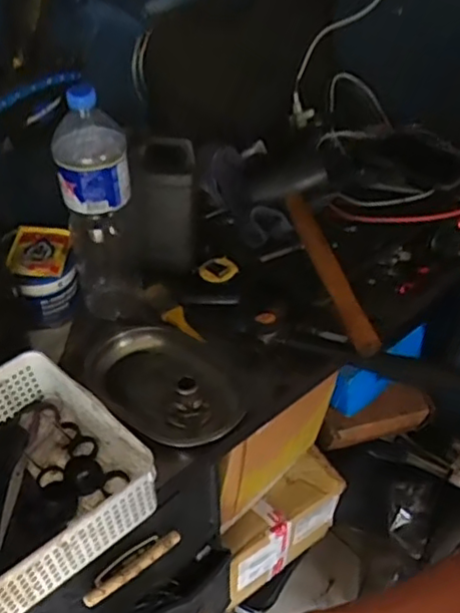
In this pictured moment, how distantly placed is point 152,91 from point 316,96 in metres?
0.302

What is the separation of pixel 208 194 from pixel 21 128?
28.8cm

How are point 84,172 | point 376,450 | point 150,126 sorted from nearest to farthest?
point 84,172 → point 150,126 → point 376,450

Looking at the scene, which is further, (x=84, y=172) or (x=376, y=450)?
(x=376, y=450)

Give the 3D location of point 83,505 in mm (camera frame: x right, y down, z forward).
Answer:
(-160, 218, 646)

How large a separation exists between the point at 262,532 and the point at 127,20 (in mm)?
805

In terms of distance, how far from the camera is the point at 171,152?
2.846 feet

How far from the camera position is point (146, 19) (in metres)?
0.898

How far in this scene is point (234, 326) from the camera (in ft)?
2.870

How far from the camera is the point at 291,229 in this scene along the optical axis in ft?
2.971

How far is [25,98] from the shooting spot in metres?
0.775

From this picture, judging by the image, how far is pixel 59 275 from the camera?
0.825 m

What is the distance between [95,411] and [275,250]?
0.377 metres

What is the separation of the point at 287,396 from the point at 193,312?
0.190 metres

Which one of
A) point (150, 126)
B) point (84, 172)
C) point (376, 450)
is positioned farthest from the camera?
point (376, 450)

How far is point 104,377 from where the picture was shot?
0.809 m

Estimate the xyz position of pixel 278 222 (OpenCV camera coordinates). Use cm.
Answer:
(6.2, -10.7, 90.8)

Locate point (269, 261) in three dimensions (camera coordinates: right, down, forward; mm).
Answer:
(50, -54, 897)

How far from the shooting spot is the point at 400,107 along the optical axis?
1.121m

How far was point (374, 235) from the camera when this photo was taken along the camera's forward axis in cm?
94.5

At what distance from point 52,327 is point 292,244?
354 mm
